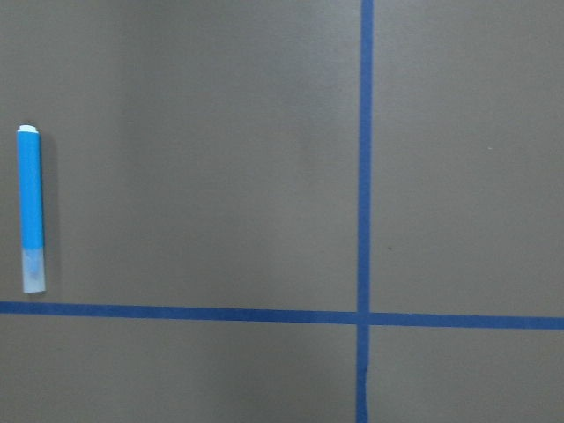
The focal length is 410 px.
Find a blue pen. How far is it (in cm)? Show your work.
Location: (28, 136)
Edges: (27, 125), (34, 291)
Size in pixels = sqrt((34 - 27)**2 + (291 - 125)**2) = 166 px
True size ~ 13.6 cm
Depth = focal length * true size / size in pixels = 410 * 13.6 / 166 = 33.6 cm
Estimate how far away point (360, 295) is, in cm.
33.1
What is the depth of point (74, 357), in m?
0.333
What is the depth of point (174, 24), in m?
0.336
